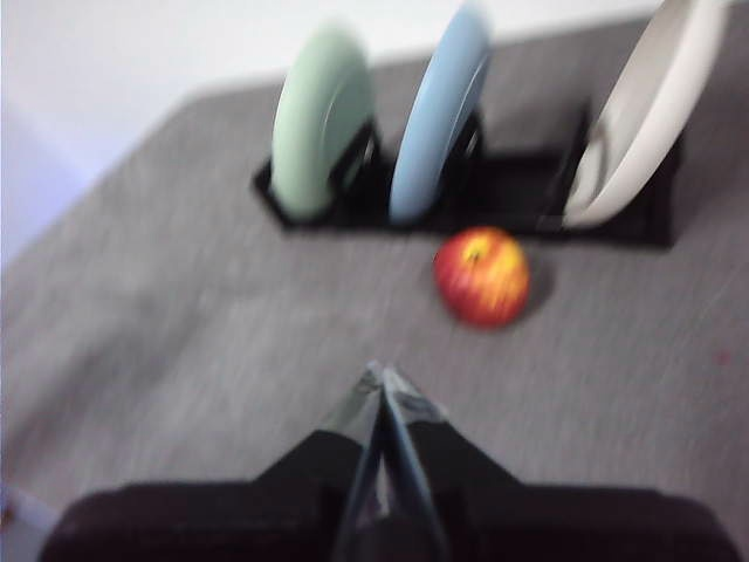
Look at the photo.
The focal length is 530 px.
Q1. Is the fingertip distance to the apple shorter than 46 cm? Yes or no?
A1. Yes

